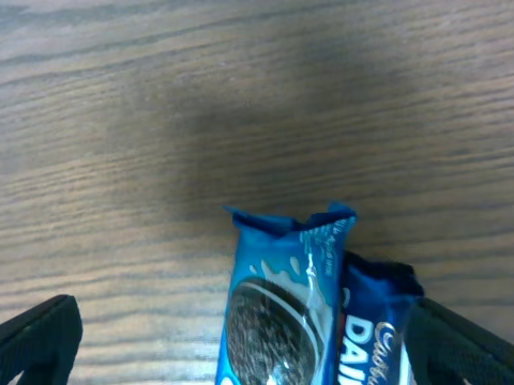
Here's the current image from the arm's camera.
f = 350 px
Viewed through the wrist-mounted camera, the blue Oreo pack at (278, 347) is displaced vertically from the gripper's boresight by 0.031m down.
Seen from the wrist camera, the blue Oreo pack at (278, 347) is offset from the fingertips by 0.014m to the right.
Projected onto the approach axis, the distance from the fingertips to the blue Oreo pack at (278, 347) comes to 0.016m.
